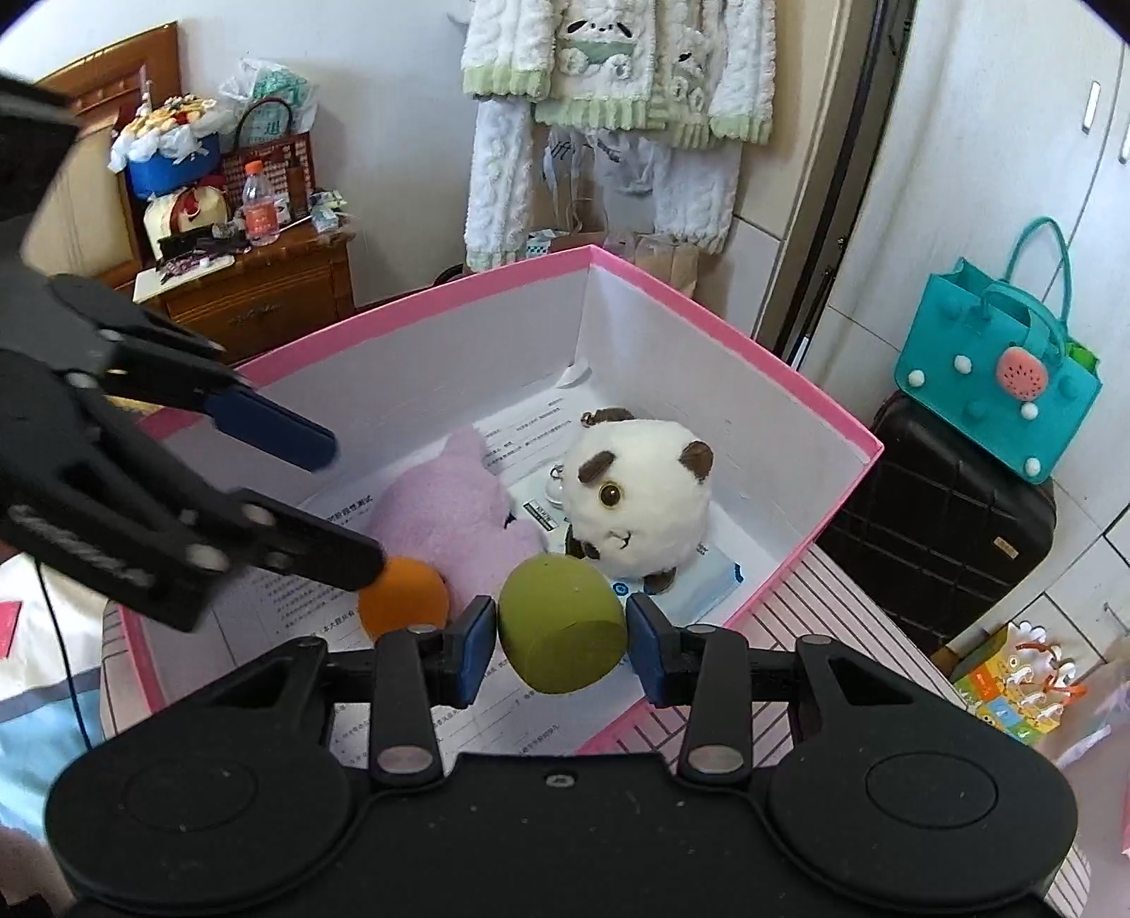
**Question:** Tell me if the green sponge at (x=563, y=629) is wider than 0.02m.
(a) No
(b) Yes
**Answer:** b

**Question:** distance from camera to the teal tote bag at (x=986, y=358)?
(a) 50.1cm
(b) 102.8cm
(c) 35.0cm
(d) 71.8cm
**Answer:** a

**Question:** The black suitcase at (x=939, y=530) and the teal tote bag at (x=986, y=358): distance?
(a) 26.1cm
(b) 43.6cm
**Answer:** a

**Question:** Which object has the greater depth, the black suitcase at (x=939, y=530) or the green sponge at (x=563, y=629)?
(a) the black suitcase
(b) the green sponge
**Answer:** a

